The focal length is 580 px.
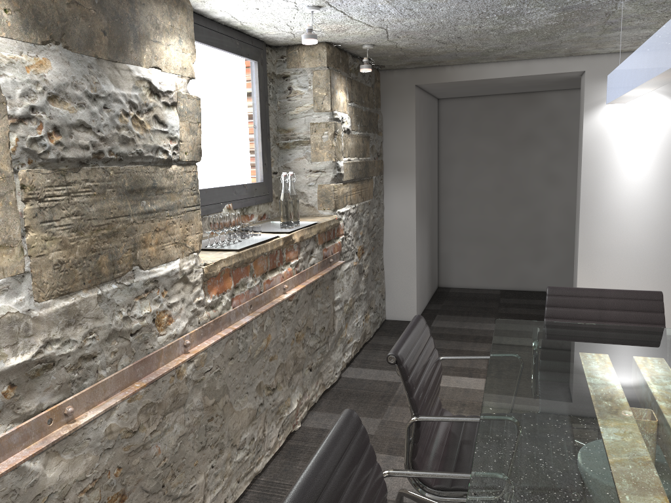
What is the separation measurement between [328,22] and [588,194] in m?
2.59

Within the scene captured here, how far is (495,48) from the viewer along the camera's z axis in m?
4.01

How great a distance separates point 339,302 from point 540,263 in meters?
3.07

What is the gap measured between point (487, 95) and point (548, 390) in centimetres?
465

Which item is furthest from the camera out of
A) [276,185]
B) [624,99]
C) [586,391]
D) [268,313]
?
[276,185]

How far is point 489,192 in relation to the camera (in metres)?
6.06

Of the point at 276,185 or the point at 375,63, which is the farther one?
the point at 375,63

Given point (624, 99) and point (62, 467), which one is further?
point (624, 99)

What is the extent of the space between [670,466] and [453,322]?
368 centimetres

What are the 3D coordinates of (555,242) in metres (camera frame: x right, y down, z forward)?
(2.25, -0.09, 5.94)

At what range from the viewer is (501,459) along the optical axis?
1420mm

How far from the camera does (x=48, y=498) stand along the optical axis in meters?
1.50

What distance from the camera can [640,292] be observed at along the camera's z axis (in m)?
2.53

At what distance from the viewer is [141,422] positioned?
1841 mm

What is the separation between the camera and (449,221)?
20.4ft

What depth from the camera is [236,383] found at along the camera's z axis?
8.11ft

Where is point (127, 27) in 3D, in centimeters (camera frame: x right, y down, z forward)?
(-63, -67, 175)

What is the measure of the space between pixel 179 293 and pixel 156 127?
22.5 inches

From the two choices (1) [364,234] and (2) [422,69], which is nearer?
(1) [364,234]

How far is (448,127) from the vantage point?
6.08m

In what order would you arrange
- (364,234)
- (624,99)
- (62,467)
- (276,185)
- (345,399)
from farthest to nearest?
(364,234)
(276,185)
(345,399)
(624,99)
(62,467)

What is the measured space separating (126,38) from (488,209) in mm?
4884

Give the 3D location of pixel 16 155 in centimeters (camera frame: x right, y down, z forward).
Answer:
(-76, -23, 138)
